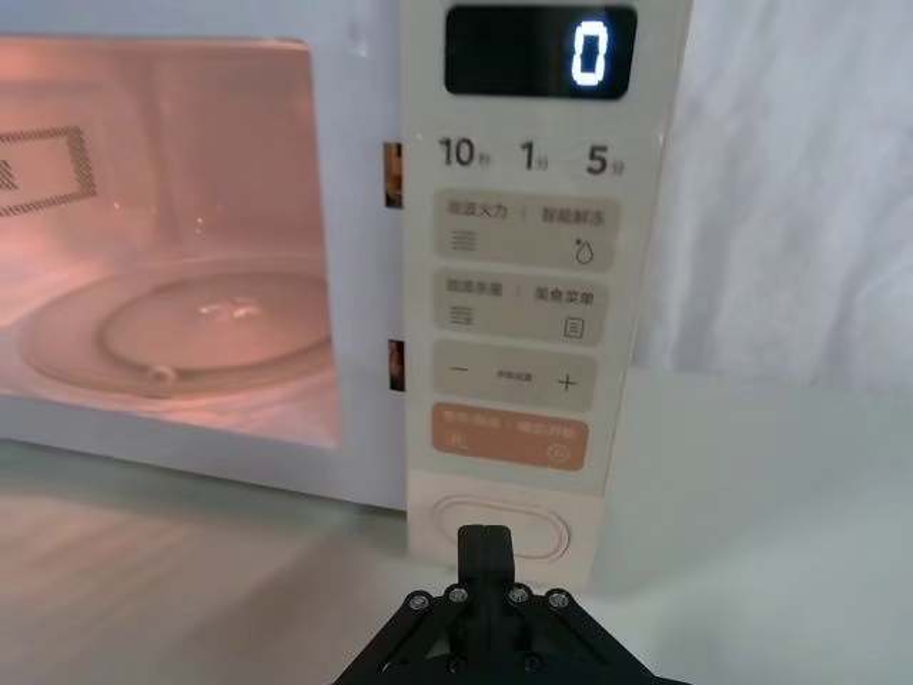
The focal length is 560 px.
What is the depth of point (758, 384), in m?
0.442
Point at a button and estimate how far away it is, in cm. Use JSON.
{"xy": [538, 534], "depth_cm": 23.0}
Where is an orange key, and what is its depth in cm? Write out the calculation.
Position in the image: (505, 437)
Edge pixels: (431, 426), (586, 447)
Span in the image = sqrt((586 - 431)**2 + (447 - 426)**2) = 156 px
Real span ~ 5.8 cm
Depth = focal length * real span / span in the image = 560 * 5.8 / 156 = 20.8 cm
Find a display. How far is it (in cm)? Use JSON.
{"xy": [539, 50], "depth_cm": 15.5}
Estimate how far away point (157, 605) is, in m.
0.242
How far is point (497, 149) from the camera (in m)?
0.169
